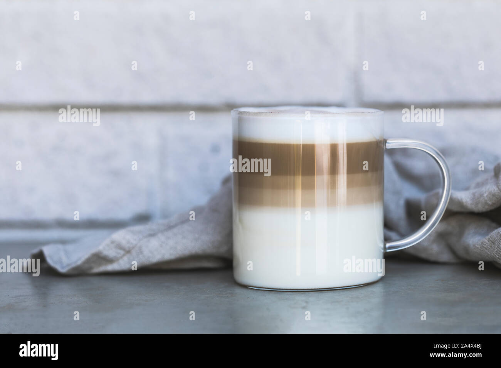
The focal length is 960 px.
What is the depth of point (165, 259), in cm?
57.1
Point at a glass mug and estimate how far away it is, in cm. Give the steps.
Position in the image: (314, 196)
Edge pixels: (300, 289), (327, 107)
Apparent size = √((327 - 300)² + (289 - 107)²) = 184 px
Actual size ≈ 9.8 cm
Distance from the camera = focal length · actual size / apparent size = 960 · 9.8 / 184 = 51.1 cm
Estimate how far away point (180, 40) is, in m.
0.666
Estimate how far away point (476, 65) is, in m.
0.667
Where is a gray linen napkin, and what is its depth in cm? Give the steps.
Position in the image: (153, 244)
Edge pixels: (31, 256), (230, 227)
Apparent size = √((230 - 31)² + (256 - 227)²) = 201 px
Actual size ≈ 12.0 cm
Distance from the camera = focal length · actual size / apparent size = 960 · 12.0 / 201 = 57.3 cm
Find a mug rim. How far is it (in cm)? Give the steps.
Position in the image: (312, 111)
Edge pixels: (231, 111), (383, 111)
Apparent size = 383 - 231 = 152 px
Actual size ≈ 8.4 cm
Distance from the camera = focal length · actual size / apparent size = 960 · 8.4 / 152 = 53.1 cm
